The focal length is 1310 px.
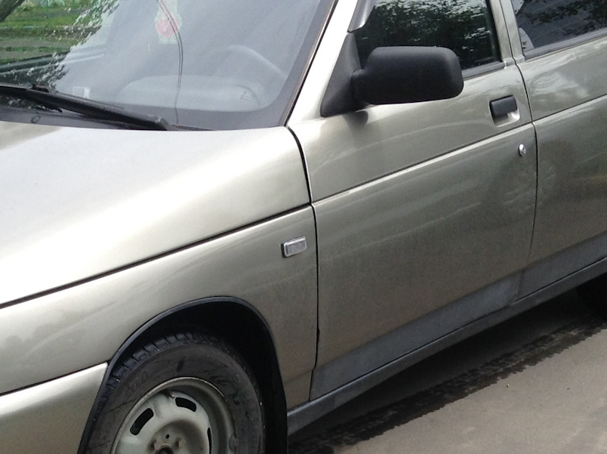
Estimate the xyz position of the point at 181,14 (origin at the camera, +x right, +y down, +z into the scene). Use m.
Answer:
(-0.37, -0.64, 4.00)

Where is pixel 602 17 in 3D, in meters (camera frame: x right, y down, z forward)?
(1.16, -0.81, 5.37)

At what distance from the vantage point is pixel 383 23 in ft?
13.5

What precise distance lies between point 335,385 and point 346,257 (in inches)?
16.5

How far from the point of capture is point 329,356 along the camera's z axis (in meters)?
3.83

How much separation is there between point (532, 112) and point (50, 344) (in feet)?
7.56

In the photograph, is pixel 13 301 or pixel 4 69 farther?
pixel 4 69

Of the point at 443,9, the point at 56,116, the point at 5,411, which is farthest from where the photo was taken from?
the point at 443,9

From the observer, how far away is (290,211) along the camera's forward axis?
11.7ft

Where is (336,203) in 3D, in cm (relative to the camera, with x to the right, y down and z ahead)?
(9, -6, 374)

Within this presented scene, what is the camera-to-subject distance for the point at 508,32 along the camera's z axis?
4686mm

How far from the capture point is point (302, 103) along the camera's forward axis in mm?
3729

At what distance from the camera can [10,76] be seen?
403cm

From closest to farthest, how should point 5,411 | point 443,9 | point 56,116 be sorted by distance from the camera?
1. point 5,411
2. point 56,116
3. point 443,9

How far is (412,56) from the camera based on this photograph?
12.1 ft

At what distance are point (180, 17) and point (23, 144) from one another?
28.7 inches

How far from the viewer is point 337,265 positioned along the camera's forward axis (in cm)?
375

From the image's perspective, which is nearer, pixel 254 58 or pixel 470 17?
pixel 254 58

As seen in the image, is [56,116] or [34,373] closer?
[34,373]

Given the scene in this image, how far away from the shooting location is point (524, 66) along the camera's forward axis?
15.4 ft

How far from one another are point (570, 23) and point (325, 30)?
158 centimetres

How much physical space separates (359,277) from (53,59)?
1150 millimetres

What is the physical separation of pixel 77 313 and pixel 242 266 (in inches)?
23.0
